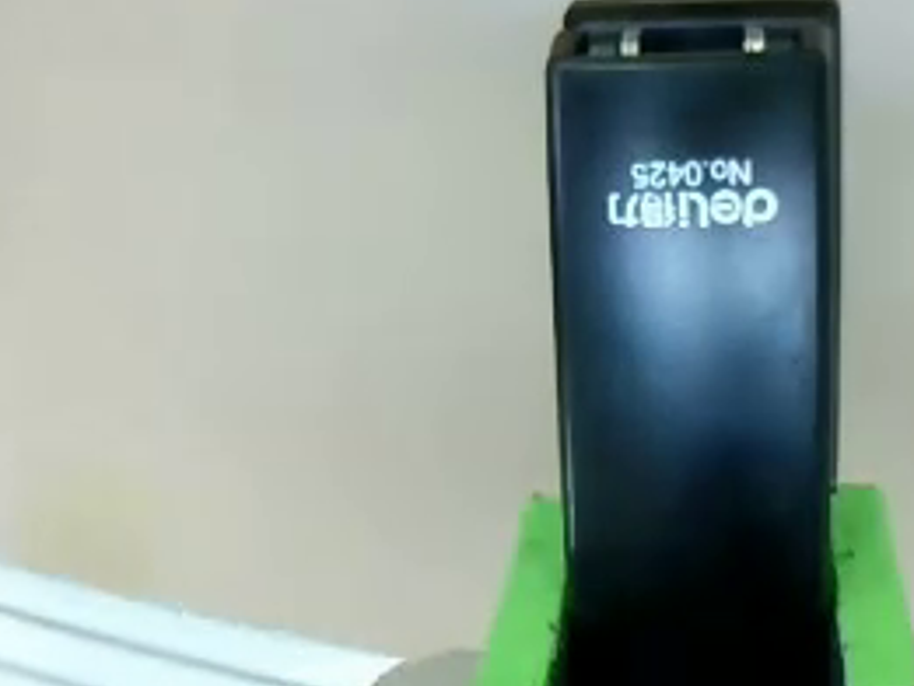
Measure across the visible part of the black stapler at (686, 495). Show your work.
Actual span ≈ 2.7 cm
Edges: (563, 496), (833, 494)
Span in the image = √((833 - 563)² + (496 - 494)²) = 270 px
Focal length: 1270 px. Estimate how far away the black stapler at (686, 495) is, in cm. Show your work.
Depth = focal length × actual span / span in the image = 1270 × 2.7 / 270 = 12.7 cm
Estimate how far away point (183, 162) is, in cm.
32.4
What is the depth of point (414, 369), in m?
0.332
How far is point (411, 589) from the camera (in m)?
0.345
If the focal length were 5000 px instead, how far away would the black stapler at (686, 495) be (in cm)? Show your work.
Depth = focal length × actual span / span in the image = 5000 × 2.7 / 270 = 50.0 cm
